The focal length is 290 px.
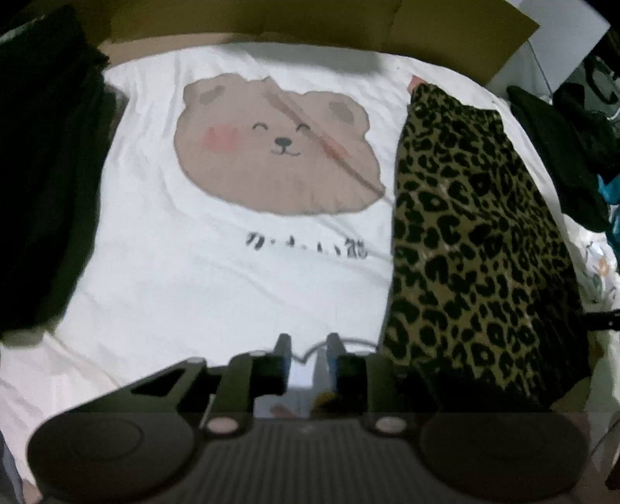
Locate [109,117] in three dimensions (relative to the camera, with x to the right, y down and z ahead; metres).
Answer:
(-0.199, -0.149, 0.206)

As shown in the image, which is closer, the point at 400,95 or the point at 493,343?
the point at 493,343

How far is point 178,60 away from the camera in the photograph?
291mm

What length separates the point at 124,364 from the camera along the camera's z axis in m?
0.16

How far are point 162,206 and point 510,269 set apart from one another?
1.084ft

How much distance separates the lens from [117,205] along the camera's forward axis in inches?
7.90

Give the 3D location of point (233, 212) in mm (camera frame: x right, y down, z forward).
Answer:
(-61, -44, 222)

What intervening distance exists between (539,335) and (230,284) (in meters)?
0.30

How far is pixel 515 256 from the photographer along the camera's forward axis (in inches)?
9.78

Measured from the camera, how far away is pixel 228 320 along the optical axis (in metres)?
0.19

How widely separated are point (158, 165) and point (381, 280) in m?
0.22

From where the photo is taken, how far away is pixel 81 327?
0.16 m

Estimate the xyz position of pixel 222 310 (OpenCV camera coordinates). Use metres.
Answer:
(-0.060, 0.029, 0.189)

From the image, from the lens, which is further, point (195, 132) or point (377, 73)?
point (377, 73)

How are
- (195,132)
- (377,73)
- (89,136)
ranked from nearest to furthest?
(89,136) < (195,132) < (377,73)

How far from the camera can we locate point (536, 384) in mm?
205

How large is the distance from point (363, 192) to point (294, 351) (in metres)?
0.15

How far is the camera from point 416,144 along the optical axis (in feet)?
0.86

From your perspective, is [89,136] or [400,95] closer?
[89,136]

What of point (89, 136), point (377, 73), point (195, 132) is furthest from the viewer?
point (377, 73)

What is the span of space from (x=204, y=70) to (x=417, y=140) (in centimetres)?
27.5

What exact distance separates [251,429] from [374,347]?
0.504ft

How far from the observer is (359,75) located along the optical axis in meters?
0.34
